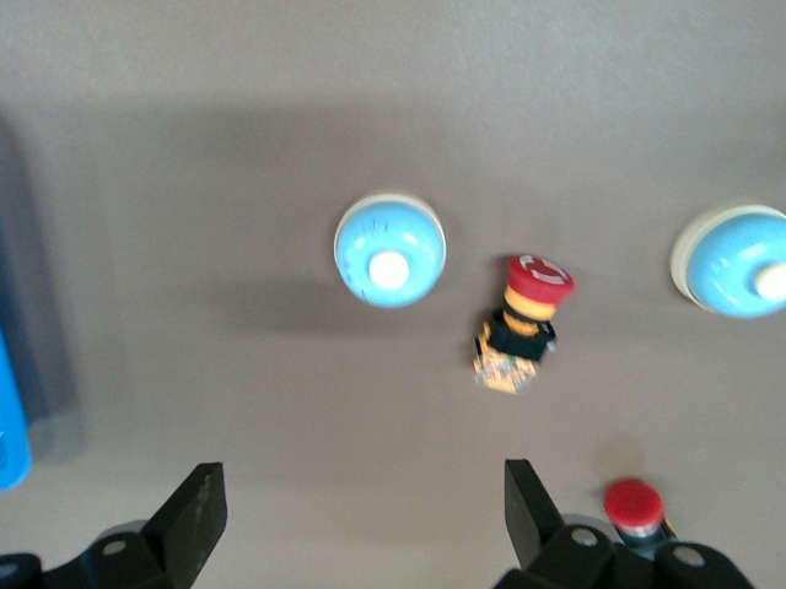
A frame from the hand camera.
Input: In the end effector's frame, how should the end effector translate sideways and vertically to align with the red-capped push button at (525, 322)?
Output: It's 8.5 cm to the right and 3.3 cm up.
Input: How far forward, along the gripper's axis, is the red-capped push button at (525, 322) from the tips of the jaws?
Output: Estimated 11.0 cm.
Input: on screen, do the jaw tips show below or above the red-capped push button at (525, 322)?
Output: In the image, the jaw tips are below the red-capped push button at (525, 322).
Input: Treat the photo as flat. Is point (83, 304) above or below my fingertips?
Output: Point (83, 304) appears above the fingertips in the photo.
